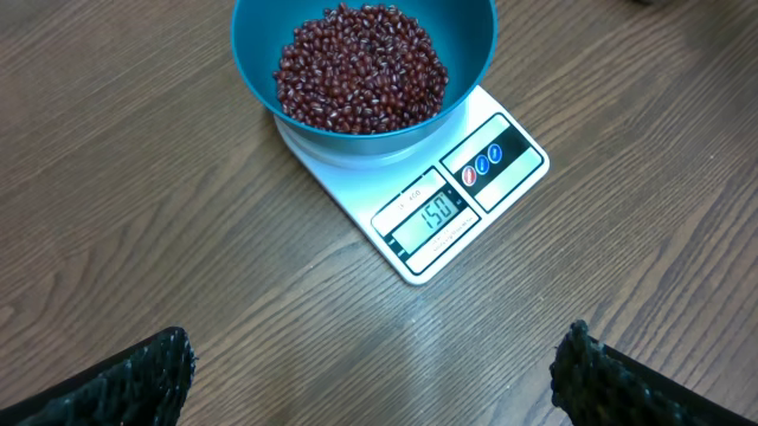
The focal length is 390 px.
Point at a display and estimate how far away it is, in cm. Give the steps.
Position in the image: (430, 218)
Edge pixels: (401, 243), (450, 200)
Size in pixels = √((450 − 401)² + (243 − 200)²) = 65 px
Physical size ≈ 5.1 cm
Distance from the camera = focal length × physical size ÷ size in pixels = 390 × 5.1 ÷ 65 = 30.6 cm
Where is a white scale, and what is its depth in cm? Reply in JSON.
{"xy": [424, 194], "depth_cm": 29.4}
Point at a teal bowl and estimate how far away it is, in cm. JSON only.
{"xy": [458, 21], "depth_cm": 28.0}
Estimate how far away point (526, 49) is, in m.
0.355
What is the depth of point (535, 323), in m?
0.285
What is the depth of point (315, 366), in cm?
27.7
